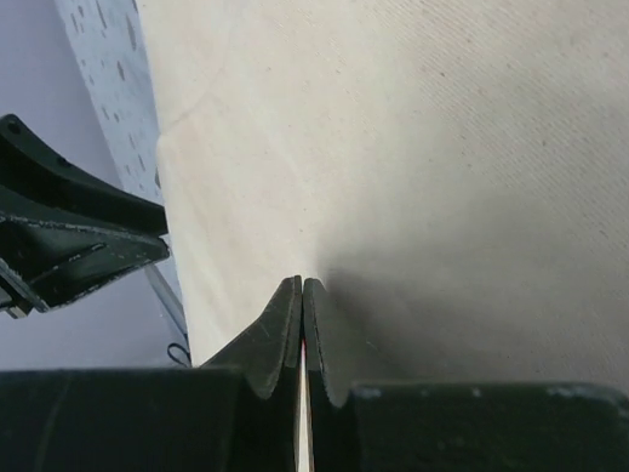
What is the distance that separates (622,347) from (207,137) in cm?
16.4

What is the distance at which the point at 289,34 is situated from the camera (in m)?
0.123

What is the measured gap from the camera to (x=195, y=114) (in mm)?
204

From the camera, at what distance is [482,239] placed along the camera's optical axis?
0.313ft

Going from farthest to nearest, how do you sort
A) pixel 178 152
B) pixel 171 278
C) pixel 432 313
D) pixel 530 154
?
pixel 171 278 > pixel 178 152 > pixel 432 313 > pixel 530 154

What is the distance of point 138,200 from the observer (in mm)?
291

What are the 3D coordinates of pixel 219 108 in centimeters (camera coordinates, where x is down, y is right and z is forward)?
(-4.8, -3.6, 17.9)

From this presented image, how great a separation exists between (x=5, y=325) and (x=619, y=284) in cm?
85.2

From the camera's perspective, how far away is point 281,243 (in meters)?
0.169

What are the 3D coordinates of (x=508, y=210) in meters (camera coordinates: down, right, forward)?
(-0.005, 0.036, 0.089)

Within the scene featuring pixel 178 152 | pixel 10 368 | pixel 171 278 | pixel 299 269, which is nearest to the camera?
pixel 299 269

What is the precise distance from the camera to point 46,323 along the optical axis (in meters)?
0.773

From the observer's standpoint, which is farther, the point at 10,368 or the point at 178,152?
the point at 10,368

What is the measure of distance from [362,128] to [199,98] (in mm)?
107

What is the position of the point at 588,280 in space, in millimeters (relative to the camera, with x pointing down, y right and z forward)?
(8, 47, 83)

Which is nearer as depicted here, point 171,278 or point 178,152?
point 178,152

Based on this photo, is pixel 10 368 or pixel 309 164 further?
pixel 10 368

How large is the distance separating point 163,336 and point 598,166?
0.961 metres

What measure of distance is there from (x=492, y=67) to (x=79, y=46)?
54.1 cm

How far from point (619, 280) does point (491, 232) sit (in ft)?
0.075

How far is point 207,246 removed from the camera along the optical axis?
0.244m

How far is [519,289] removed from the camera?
9.4cm

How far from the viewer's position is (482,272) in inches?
3.88
